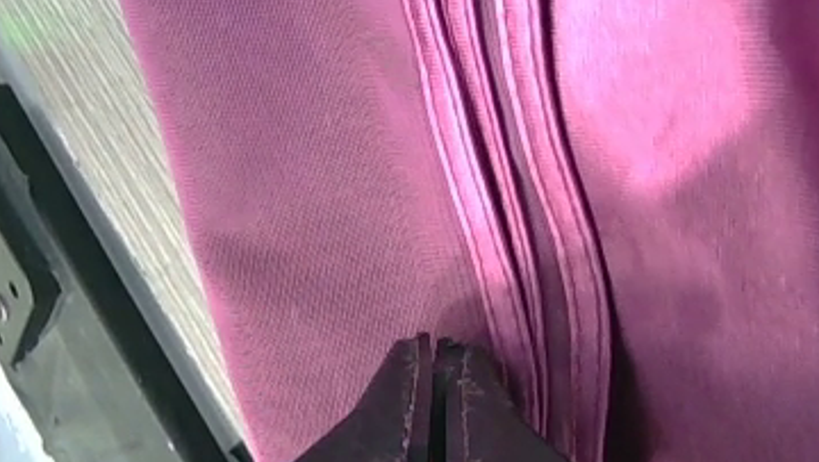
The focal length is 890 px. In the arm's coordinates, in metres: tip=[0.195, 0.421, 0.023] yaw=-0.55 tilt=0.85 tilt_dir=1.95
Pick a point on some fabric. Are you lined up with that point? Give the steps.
Fabric: at (713, 62)
Spot straight below the gripper: (471, 346)
Gap right in the picture ≈ 0.040 m
Gap up in the picture ≈ 0.054 m
Picture right, in the arm's axes = (cos(yaw), sin(yaw)) = (cos(-0.55), sin(-0.55)) = (0.853, -0.523)
Picture up, in the arm's axes = (-sin(yaw), cos(yaw)) = (0.523, 0.853)
Move = gap right × picture right + gap up × picture up = 0.040 × (0.853, -0.523) + 0.054 × (0.523, 0.853) = (0.062, 0.025) m
Goal = tip + move = (0.195, 0.421) + (0.062, 0.025) = (0.257, 0.446) m
Length of the move = √(0.062² + 0.025²) = 0.067 m
Lined up (within 0.02 m)? 0.067 ≥ 0.02, so no
